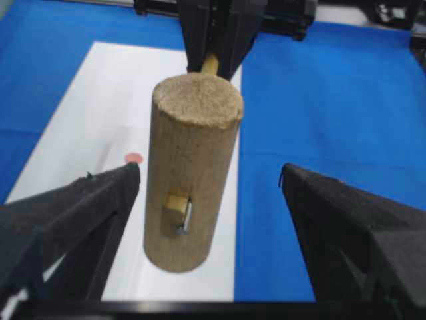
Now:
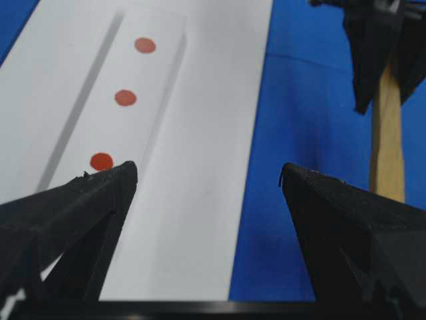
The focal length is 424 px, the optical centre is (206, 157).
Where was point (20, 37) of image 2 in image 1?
[29, 161]
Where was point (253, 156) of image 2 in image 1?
[241, 236]
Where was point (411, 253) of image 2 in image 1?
on the gripper
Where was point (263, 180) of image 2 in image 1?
[252, 256]
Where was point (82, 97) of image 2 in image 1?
hidden
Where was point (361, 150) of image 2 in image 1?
hidden
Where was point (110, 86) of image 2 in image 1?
hidden
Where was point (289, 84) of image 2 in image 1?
[265, 171]
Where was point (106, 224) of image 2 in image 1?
on the gripper
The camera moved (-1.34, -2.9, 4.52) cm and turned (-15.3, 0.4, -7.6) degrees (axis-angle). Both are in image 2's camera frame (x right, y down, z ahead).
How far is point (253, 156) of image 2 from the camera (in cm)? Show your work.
Match in image 1: (241, 236)
Lens distortion: small
Without the rotation = (241, 236) rotated by (15.3, -0.4, 7.6) degrees = (234, 126)
Parallax in y = 126 − 156 = -30 px
Pixels from centre = 126 − 157 = -31 px
Depth = (focal length × move down − pixels from centre × move ahead) ÷ parallax = (424 × (-2.9) − (-31) × 4.52) ÷ (-30) = (-1229.6 − (-140.12)) ÷ (-30) = -1089.48 ÷ (-30) = 36.3 cm
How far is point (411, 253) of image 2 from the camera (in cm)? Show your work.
Match in image 1: it moves with the camera, so can't triangulate
Estimated depth ≈ 8.8 cm
